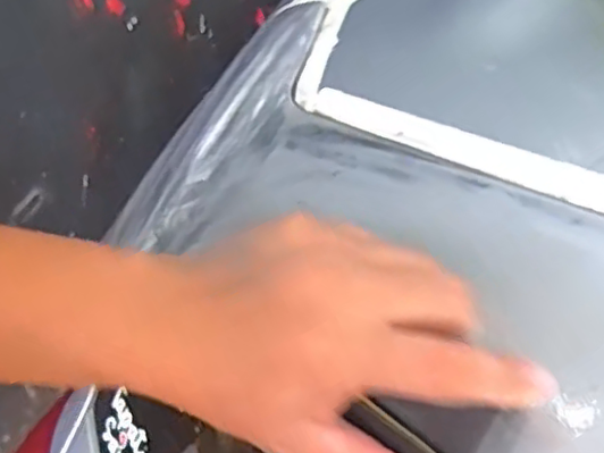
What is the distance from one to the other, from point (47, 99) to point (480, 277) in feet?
3.40

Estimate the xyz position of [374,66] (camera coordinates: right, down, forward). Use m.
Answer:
(0.047, -0.104, 0.472)

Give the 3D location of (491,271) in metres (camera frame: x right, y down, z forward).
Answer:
(0.089, 0.021, 0.346)

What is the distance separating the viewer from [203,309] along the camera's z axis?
29.3cm

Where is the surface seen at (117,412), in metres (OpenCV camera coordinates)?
(-0.172, 0.173, 0.690)

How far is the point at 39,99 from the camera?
3.953 ft

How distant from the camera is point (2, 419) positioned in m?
1.42

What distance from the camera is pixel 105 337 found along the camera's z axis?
1.010ft

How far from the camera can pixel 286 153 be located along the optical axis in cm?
46.3

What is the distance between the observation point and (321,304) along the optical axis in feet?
0.89

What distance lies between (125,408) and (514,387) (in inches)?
19.09

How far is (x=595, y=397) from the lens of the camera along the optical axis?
0.29 m

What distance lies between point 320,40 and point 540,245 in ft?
0.80

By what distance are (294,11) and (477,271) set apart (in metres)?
0.27

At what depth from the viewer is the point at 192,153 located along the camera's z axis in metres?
0.47

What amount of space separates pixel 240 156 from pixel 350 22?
131 mm

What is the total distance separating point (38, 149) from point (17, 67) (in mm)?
144

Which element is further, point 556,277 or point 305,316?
point 556,277

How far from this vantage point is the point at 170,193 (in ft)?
1.52
